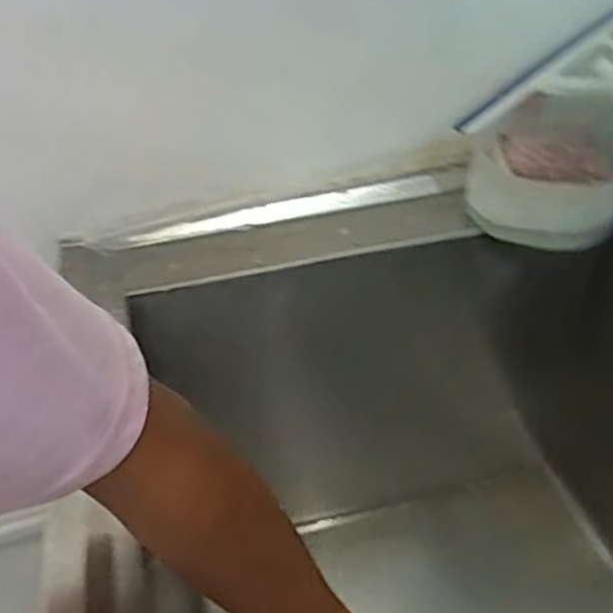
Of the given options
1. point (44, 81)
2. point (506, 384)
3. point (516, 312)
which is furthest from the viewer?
point (506, 384)

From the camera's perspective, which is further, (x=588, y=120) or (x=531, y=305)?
(x=531, y=305)

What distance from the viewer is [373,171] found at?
0.70m

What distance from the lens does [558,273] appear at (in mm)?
733

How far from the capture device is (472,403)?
0.96 m

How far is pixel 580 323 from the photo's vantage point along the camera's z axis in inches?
31.31

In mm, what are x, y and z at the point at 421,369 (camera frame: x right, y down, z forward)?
(149, 81, 940)

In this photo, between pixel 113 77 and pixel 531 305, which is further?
pixel 531 305

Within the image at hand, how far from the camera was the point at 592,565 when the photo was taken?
0.80 metres

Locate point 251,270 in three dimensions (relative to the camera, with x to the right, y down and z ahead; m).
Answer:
(-0.048, -0.031, 0.617)

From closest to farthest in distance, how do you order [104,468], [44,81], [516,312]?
[104,468] → [44,81] → [516,312]

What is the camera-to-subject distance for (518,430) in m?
0.96

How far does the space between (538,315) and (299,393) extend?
0.37m

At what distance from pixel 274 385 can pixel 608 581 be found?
0.48m

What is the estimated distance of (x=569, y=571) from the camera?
79.3 cm

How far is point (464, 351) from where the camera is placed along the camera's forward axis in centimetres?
89.6

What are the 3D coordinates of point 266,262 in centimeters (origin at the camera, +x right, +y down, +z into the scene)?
(-3.5, -3.8, 62.1)

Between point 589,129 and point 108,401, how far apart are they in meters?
0.54

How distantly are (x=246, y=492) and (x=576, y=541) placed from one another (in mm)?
563

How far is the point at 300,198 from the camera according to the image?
698mm

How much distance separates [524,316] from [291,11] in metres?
0.46

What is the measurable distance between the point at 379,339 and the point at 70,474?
2.124ft

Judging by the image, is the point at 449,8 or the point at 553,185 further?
the point at 449,8
